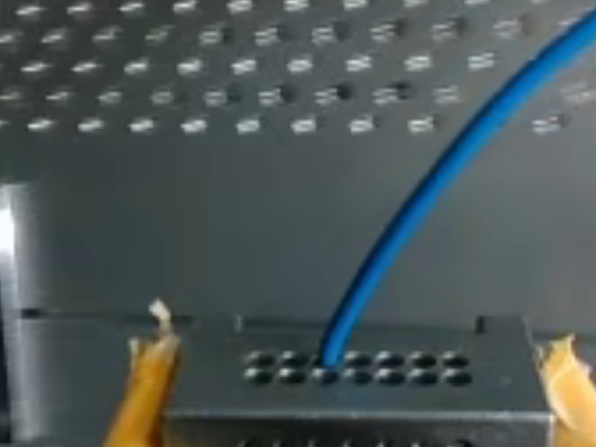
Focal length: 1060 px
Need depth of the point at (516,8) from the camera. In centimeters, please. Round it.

33 centimeters

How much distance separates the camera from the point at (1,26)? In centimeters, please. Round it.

38 centimeters

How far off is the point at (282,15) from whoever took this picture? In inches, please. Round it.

14 inches

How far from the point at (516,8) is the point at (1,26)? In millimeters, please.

181 millimeters

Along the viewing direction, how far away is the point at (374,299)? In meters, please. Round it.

0.36 meters

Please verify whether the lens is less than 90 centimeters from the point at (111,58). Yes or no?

Yes

